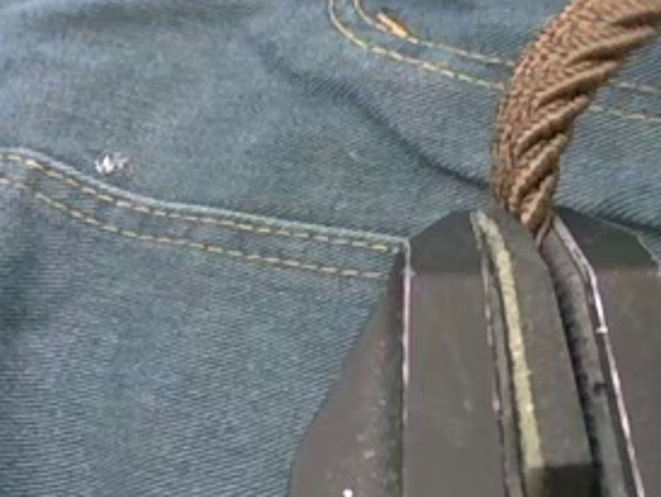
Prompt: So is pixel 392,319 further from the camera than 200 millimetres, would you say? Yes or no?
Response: No.

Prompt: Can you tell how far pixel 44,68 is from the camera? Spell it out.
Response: Two hundred fifty millimetres.

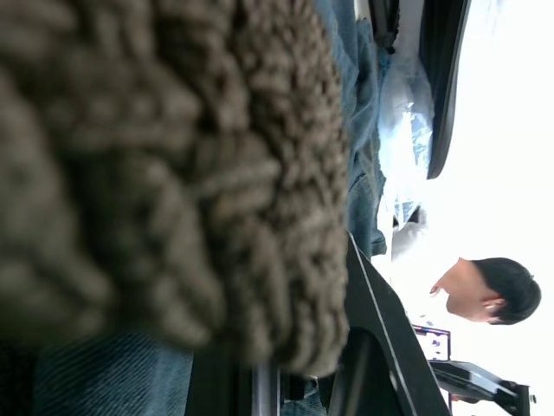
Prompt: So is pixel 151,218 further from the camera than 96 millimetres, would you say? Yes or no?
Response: No.

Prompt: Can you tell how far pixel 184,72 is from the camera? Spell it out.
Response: Forty-nine millimetres.

